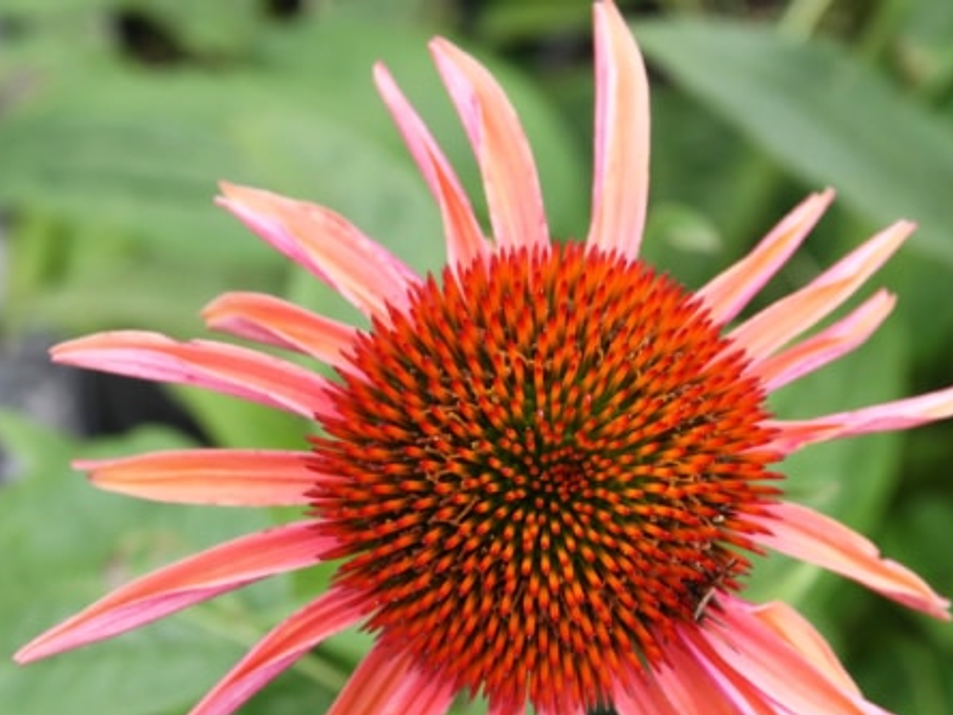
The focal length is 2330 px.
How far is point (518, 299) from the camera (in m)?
0.184
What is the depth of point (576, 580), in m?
0.181
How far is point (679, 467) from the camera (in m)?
0.182
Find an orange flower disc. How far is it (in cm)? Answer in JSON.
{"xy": [544, 471], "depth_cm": 18.4}
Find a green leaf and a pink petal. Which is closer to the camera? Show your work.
Green leaf: at (48, 585), depth ≈ 22.5 cm
Pink petal: at (187, 585), depth ≈ 17.6 cm
Comparison: 17.6 < 22.5
Closer: pink petal
